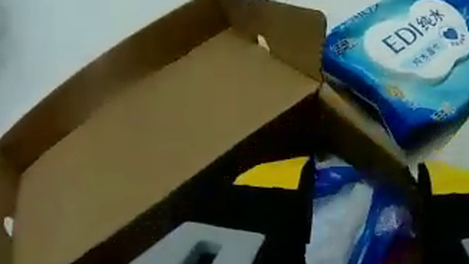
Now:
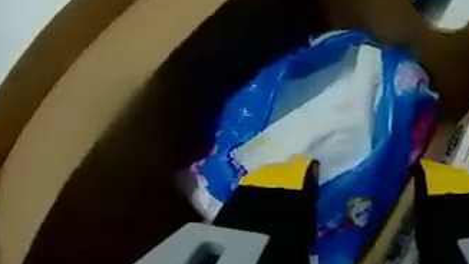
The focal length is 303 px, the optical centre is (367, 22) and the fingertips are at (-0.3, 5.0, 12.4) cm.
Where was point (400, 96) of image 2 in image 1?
[379, 236]
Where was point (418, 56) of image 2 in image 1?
[406, 199]
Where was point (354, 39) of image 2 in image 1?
[352, 177]
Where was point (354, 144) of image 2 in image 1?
out of view
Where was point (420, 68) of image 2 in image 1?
[406, 211]
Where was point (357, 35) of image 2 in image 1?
[355, 173]
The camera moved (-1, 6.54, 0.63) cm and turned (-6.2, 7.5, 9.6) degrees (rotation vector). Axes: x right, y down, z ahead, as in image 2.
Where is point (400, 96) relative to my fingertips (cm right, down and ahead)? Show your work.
Same point in image 1: (379, 236)
Lens distortion: too large to triangulate
Estimated depth ≈ 13.9 cm
Right of the camera = (x − centre x) × depth ÷ focal length = (400 − 367) × 13.9 ÷ 303 = 1.5 cm
Down from the camera = (y − centre y) × depth ÷ focal length = (96 − 22) × 13.9 ÷ 303 = 3.4 cm
From the fingertips = (right, down, depth) − fingertips = (1.5, 3.4, 13.9) − (-0.3, 5.0, 12.4) = (1.8, -1.6, 1.5) cm
Between the fingers? maybe
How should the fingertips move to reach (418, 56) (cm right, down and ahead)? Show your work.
Same point in image 1: (406, 199)
Lens distortion: too large to triangulate
Estimated depth ≈ 15.8 cm
Right of the camera = (x − centre x) × depth ÷ focal length = (418 − 367) × 15.8 ÷ 303 = 2.7 cm
Down from the camera = (y − centre y) × depth ÷ focal length = (56 − 22) × 15.8 ÷ 303 = 1.8 cm
From the fingertips = (right, down, depth) − fingertips = (2.7, 1.8, 15.8) − (-0.3, 5.0, 12.4) = (3.0, -3.2, 3.4) cm
Between the fingers? no
